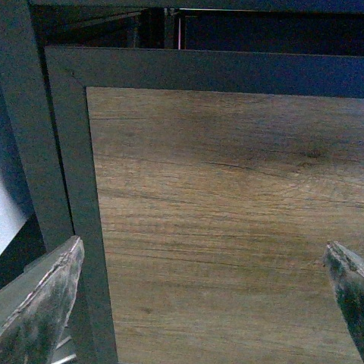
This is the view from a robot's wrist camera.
- TCP lateral offset to the black frame post at 79,213: Left by 3.7 inches.
- fingertip plane to the black frame post at 79,213: 5.5 inches.
